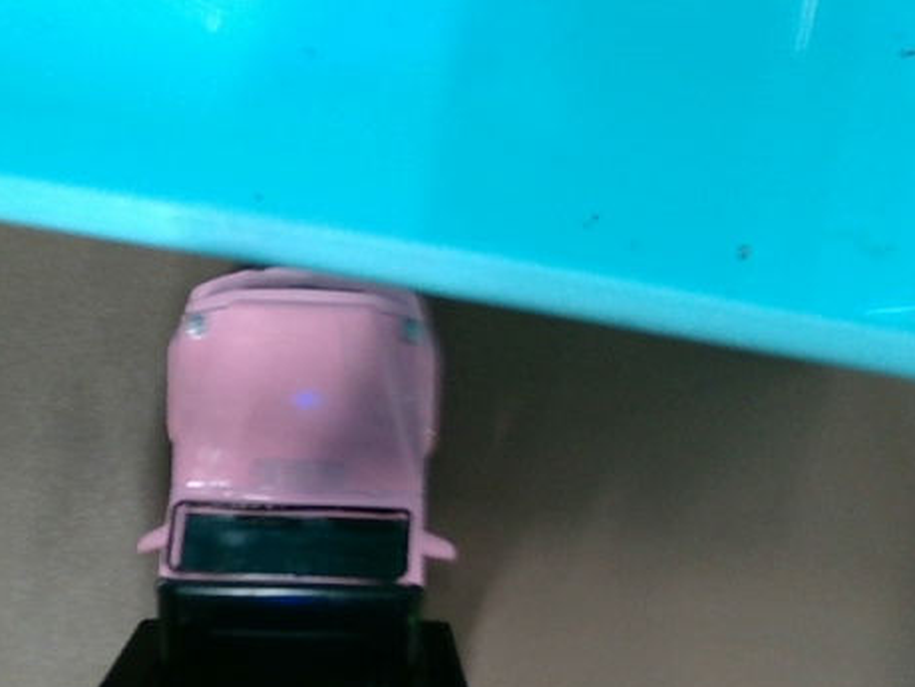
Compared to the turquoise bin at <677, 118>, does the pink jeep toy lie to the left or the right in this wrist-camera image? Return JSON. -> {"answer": "left"}
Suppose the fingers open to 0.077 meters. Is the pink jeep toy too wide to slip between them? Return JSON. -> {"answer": false}
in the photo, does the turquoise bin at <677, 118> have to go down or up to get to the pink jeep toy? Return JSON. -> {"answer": "down"}
